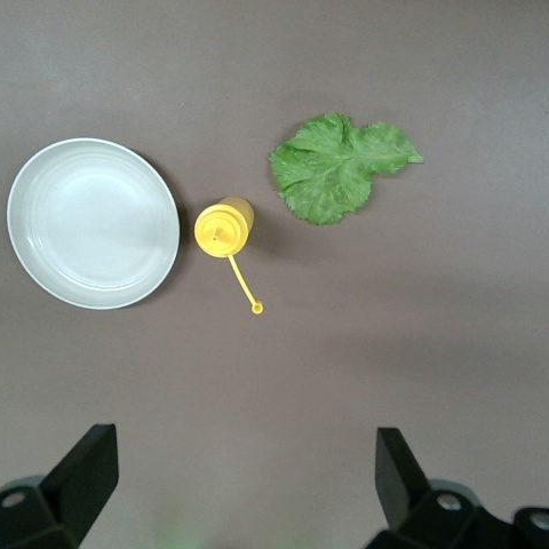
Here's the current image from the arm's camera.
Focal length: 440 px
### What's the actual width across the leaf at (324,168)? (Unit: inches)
5.6

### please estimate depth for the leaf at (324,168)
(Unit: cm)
50.7

